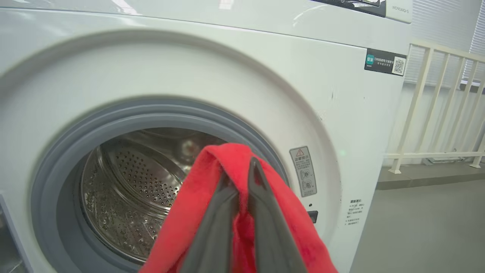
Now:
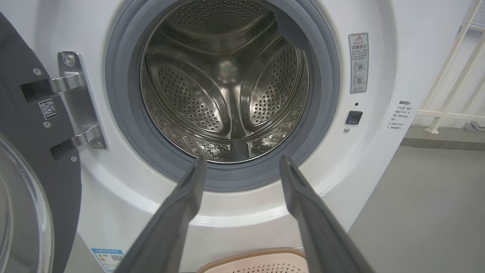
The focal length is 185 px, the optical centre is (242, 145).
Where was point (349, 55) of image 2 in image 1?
[294, 166]
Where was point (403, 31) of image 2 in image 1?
[338, 148]
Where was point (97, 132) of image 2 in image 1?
[21, 270]
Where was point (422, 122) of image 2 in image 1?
[385, 163]
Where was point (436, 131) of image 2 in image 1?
[399, 171]
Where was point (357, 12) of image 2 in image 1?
[293, 132]
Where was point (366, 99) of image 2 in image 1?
[318, 200]
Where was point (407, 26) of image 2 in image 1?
[341, 144]
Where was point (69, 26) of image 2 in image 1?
out of view
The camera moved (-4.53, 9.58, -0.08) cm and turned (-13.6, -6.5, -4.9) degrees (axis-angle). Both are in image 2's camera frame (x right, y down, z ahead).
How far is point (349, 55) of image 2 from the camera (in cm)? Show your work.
In image 1: (294, 166)
Lens distortion: small
With the camera's turn undone = (294, 166) rotated by (13.6, 6.5, 4.9) degrees = (317, 127)
Parallax in y = 127 - 55 = 72 px
Pixels from centre = 127 - 145 = -18 px
Depth = (focal length * move down - pixels from centre * move ahead) / parallax = (185 * 9.58 - (-18) * (-0.08)) / 72 = (1772.3 - 1.44) / 72 = 1770.86 / 72 = 24.6 cm
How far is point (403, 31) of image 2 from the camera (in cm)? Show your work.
In image 1: (338, 148)
Lens distortion: too large to triangulate
Depth ~ 20.2 cm
